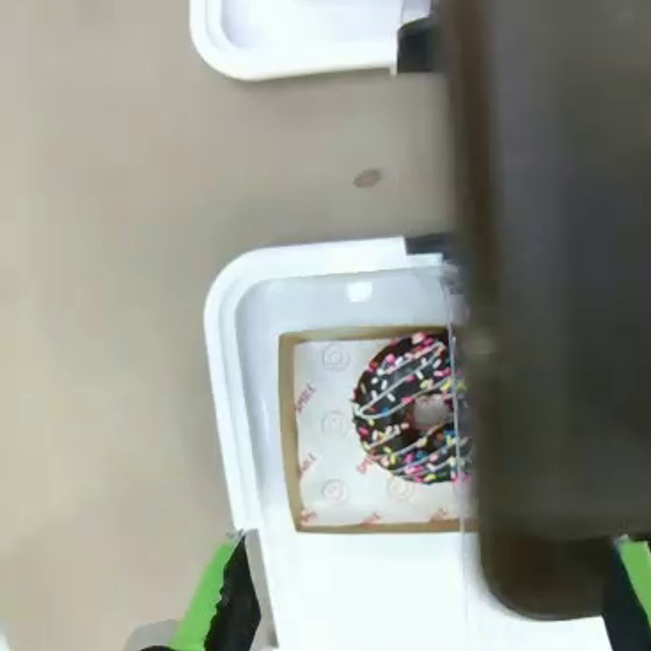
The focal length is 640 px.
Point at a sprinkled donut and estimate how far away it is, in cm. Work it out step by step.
Pixel: (405, 378)
Edges: (402, 339), (416, 480)
Size in the image = sqrt((416 - 402)^2 + (480 - 339)^2) = 142 px
Actual size ≈ 8.8 cm
Depth = focal length * actual size / size in the image = 640 * 8.8 / 142 = 39.7 cm
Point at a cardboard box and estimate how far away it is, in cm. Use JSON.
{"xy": [350, 334], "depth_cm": 39.9}
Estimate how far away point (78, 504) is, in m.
0.430
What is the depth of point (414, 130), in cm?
38.4
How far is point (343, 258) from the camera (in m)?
0.373
